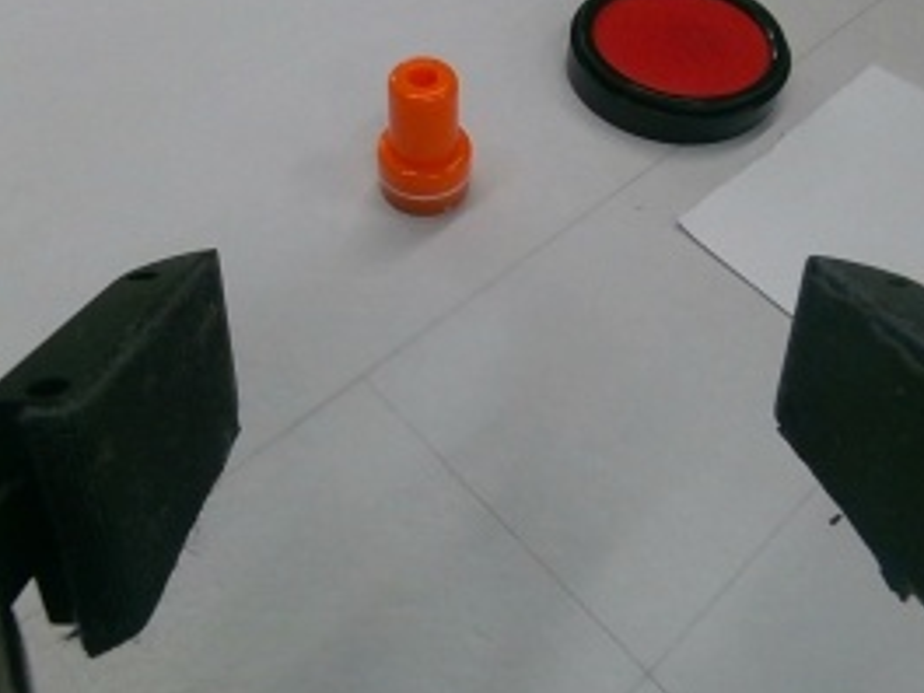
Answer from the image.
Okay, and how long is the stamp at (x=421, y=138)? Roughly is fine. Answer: 4 centimetres
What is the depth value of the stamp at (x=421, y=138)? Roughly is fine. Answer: 19 centimetres
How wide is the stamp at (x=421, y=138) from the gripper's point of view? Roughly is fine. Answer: 2 centimetres
